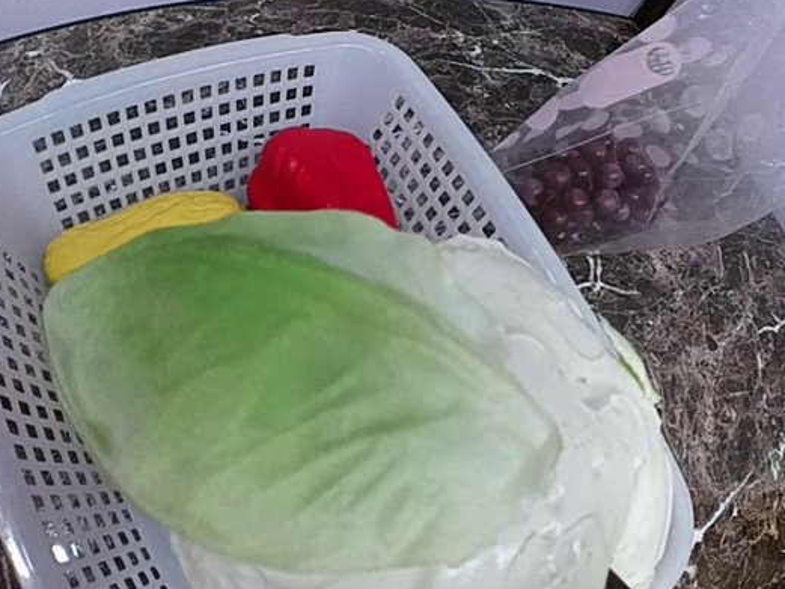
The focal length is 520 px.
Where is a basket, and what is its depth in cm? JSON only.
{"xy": [186, 121], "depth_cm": 25.0}
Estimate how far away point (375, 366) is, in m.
0.064
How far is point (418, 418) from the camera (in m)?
0.063
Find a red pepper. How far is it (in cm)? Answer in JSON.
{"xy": [312, 169], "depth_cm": 26.5}
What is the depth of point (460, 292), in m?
0.079
